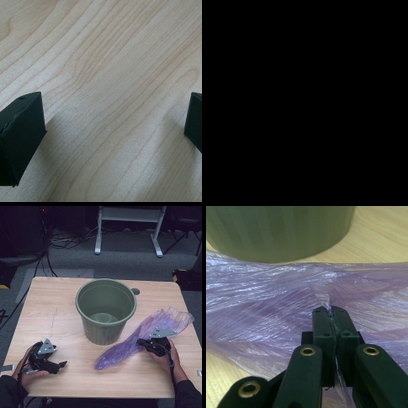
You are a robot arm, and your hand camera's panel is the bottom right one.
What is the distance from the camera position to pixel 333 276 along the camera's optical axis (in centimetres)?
12.7

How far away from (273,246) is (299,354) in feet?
0.325

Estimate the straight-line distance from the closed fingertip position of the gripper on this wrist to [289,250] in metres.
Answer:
0.068

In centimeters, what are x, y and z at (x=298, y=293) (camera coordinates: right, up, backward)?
(-0.6, 0.9, -11.7)

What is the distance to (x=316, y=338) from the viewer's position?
0.244ft

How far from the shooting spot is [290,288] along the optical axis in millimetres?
121

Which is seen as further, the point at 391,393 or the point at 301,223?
the point at 301,223

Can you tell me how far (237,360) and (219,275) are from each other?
73 millimetres

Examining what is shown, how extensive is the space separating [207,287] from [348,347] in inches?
4.07

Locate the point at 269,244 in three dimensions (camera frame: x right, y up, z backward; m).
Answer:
(-0.029, 0.049, -0.143)

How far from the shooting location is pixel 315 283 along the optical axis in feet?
0.405

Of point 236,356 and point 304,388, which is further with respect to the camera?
point 236,356

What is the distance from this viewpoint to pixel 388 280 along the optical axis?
0.396ft

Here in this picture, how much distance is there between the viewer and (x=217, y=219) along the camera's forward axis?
131mm

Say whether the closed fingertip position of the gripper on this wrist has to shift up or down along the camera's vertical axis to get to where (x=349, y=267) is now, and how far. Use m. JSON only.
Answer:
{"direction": "up", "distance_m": 0.038}

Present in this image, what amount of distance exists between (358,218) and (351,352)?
6.87 inches

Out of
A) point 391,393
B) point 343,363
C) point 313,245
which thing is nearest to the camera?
point 391,393

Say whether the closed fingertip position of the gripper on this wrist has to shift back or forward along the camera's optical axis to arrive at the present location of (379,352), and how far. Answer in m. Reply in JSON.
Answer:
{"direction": "back", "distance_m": 0.045}

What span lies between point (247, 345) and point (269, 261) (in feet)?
0.266

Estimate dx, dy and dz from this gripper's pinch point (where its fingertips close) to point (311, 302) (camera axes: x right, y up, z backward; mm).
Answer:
(-9, 9, 1)

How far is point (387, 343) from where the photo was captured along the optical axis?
3.55 inches

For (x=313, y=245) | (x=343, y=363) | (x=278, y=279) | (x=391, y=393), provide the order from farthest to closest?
(x=313, y=245) > (x=278, y=279) > (x=343, y=363) > (x=391, y=393)

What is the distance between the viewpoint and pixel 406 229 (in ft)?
0.606

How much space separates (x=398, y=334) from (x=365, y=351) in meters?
0.036

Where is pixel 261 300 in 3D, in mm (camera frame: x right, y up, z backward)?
(-28, 4, -113)

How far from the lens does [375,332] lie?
94 millimetres
